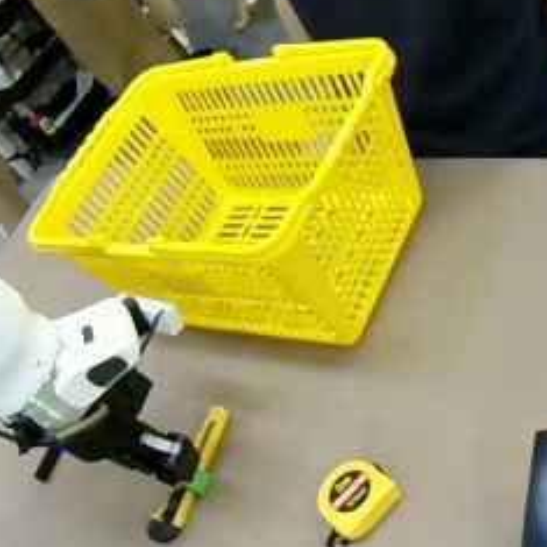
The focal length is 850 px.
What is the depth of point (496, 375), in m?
0.715
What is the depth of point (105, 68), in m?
2.262
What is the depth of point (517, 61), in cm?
98.9
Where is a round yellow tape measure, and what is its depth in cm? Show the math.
Location: (357, 494)
Edge pixels: (330, 522), (381, 471)
Span in pixels = √((381 - 330)² + (522 - 471)²) = 72 px
Actual span ≈ 5.9 cm
Distance from the camera = focal length × actual span / span in pixels = 850 × 5.9 / 72 = 69.7 cm
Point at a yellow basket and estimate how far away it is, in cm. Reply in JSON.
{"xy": [243, 192], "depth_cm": 100.1}
